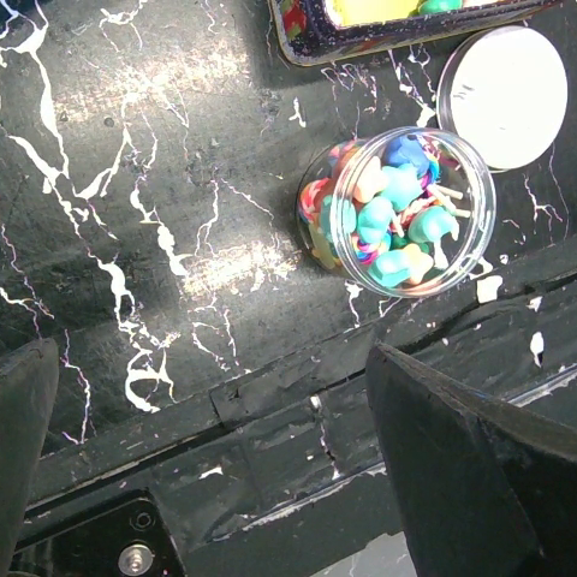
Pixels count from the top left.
Question: how far till the fingertips are even with the jar at pixel [398, 189]
Answer: 120 millimeters

Question: hmm, the white round lid... left of my hand or right?
Answer: right

Question: how much do we shift the wrist sideways to center the fingers on the jar at pixel [398, 189]
Answer: 91 millimeters right

Question: From the fingertips, how far forward (along the gripper axis) is the white round lid?
Answer: 204 millimeters

